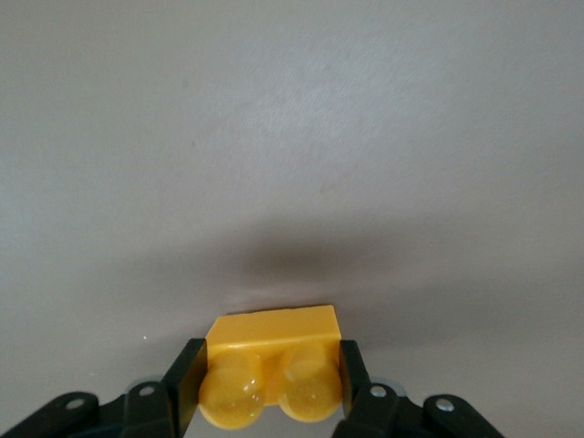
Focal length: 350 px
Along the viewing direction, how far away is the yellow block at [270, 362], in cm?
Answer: I'd say 15.4 cm.
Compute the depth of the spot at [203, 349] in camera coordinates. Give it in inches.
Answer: Roughly 6.0 in from the viewpoint.
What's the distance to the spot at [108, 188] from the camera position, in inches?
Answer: Approximately 7.7 in.
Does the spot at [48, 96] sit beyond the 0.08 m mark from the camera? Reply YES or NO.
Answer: YES
